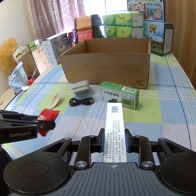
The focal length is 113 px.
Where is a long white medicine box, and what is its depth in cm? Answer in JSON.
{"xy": [115, 121], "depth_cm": 13.9}
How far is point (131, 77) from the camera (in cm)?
36.2
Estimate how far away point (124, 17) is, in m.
0.46
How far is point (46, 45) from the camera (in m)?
0.54
